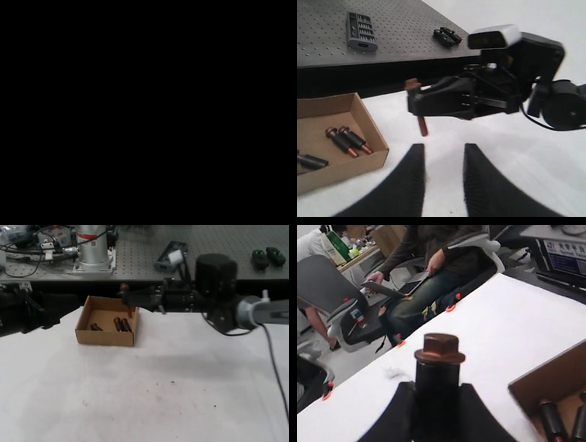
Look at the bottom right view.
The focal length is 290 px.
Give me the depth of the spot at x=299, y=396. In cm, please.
145.8 cm.
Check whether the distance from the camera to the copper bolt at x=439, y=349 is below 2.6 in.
No.
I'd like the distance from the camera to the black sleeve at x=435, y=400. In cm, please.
10.7 cm.
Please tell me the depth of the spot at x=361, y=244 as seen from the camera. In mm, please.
2515 mm.
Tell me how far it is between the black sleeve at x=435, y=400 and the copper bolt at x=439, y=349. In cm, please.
1.9 cm.
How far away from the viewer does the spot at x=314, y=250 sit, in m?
2.677 m.
